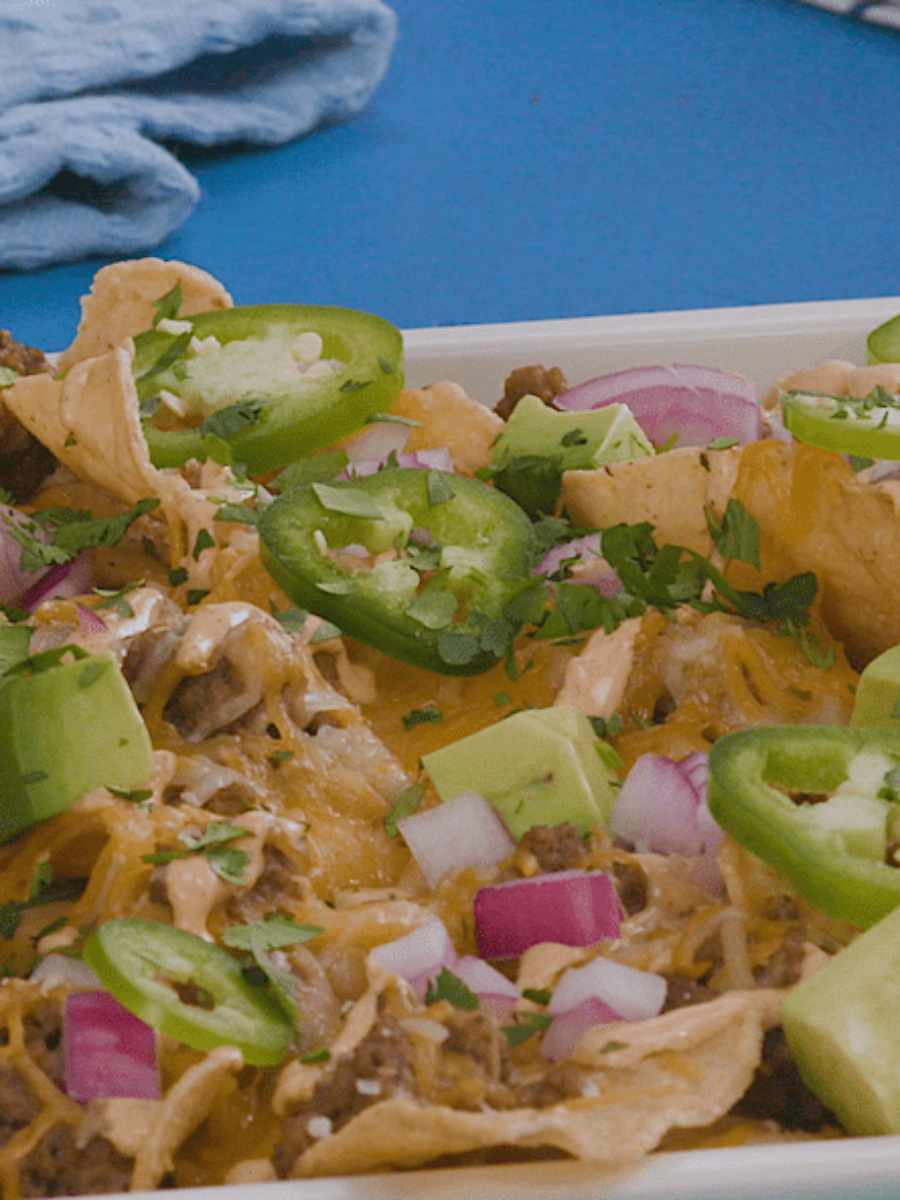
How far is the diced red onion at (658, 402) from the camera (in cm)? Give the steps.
Endpoints: (558, 407), (757, 397)
Physical span ≈ 2.5 cm
Span in pixels = √((757 - 558)² + (407 - 397)²) = 199 px
Focal length ≈ 7620 px
Distance = focal length × physical span / span in pixels = 7620 × 2.5 / 199 = 95.7 cm
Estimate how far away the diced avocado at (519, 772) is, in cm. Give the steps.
Endpoints: (429, 778), (615, 754)
Physical span ≈ 2.1 cm
Span in pixels = √((615 - 429)² + (778 - 754)²) = 188 px
Distance = focal length × physical span / span in pixels = 7620 × 2.1 / 188 = 85.1 cm
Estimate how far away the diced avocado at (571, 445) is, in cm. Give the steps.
Endpoints: (491, 455), (651, 455)
Physical span ≈ 2.0 cm
Span in pixels = 651 - 491 = 160 px
Distance = focal length × physical span / span in pixels = 7620 × 2.0 / 160 = 95.2 cm
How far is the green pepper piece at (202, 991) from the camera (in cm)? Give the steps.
Endpoints: (89, 936), (291, 1045)
Physical span ≈ 2.5 cm
Span in pixels = √((291 - 89)² + (1045 - 936)²) = 230 px
Distance = focal length × physical span / span in pixels = 7620 × 2.5 / 230 = 82.8 cm
